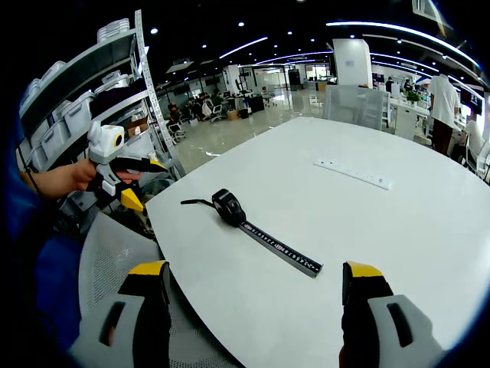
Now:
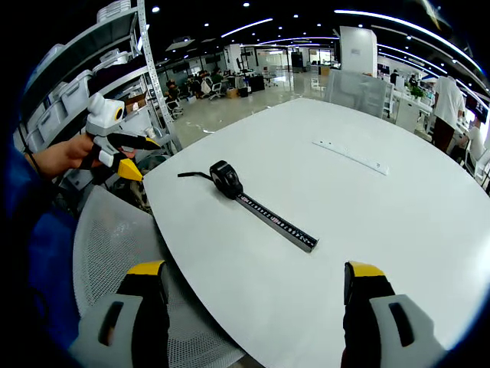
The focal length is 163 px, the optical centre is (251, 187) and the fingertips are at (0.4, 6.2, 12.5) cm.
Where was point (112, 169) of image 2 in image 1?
[115, 197]
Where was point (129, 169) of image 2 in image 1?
[130, 200]
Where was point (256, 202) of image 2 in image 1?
[260, 230]
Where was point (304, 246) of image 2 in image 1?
[309, 272]
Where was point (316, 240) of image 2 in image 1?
[321, 265]
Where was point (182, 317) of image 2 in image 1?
[187, 340]
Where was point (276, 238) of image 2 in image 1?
[280, 265]
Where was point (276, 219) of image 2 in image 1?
[280, 246]
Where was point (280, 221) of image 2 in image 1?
[284, 248]
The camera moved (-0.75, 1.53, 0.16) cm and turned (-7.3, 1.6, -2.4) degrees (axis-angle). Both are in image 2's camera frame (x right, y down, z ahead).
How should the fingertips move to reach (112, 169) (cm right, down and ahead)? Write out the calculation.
Match in image 1: (115, 197)
Lens distortion: too large to triangulate
Estimated depth: about 19.2 cm
Right of the camera: about -22.5 cm
Down from the camera: about -3.0 cm
Offset = (right, down, depth) - fingertips = (-22.5, -3.0, 19.2) - (0.4, 6.2, 12.5) = (-22.9, -9.2, 6.7) cm
Would closing now pinch that exact spot? no
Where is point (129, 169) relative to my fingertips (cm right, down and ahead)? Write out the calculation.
Match in image 1: (130, 200)
Lens distortion: too large to triangulate
Estimated depth: about 20.2 cm
Right of the camera: about -19.0 cm
Down from the camera: about -2.9 cm
Offset = (right, down, depth) - fingertips = (-19.0, -2.9, 20.2) - (0.4, 6.2, 12.5) = (-19.4, -9.1, 7.7) cm
Would closing now pinch that exact spot? no
